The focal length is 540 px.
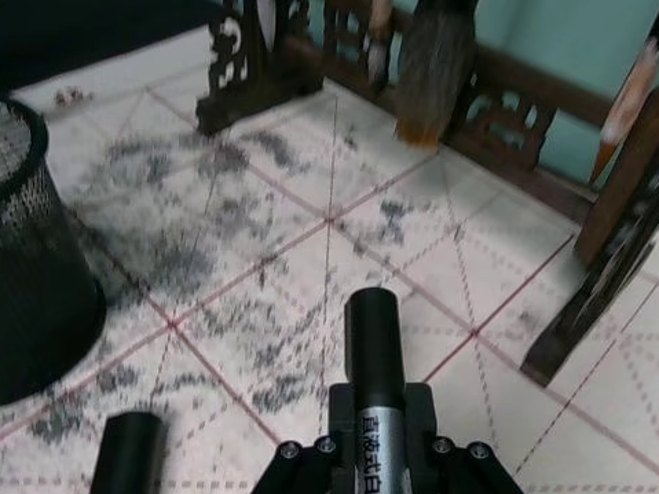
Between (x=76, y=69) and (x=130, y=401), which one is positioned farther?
(x=76, y=69)

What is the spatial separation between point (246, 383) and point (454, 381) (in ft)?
0.30

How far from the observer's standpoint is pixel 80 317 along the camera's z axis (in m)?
0.24

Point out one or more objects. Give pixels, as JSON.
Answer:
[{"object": "thick water-based marker", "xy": [374, 373]}]

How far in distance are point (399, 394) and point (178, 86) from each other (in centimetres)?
31.8

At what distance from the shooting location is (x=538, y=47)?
12.45 inches

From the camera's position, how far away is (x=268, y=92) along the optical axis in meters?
0.37

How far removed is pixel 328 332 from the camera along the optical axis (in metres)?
0.25

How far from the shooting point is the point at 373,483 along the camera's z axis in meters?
0.15

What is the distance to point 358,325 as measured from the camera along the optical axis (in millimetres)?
176

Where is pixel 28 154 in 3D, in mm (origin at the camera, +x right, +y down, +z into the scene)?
(-103, -32, 188)

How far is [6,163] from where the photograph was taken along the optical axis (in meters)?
0.23

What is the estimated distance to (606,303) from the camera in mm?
231

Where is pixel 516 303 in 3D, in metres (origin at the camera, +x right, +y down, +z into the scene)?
(0.094, 0.028, 0.266)

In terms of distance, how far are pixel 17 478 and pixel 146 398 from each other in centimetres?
5.1

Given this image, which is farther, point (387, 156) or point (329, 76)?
point (387, 156)

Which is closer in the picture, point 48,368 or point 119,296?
point 48,368

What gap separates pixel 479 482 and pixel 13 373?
18.3 cm
